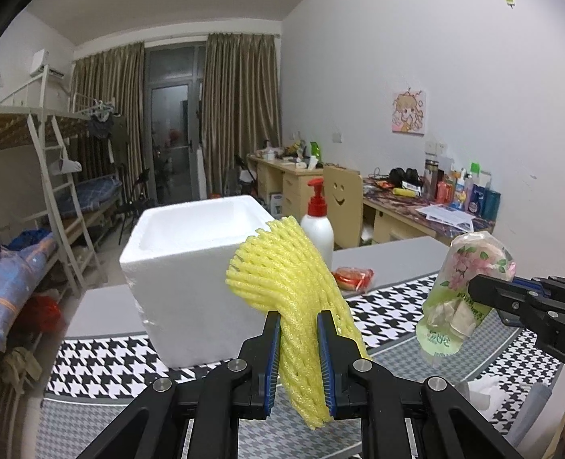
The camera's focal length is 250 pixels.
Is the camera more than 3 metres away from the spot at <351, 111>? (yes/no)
no
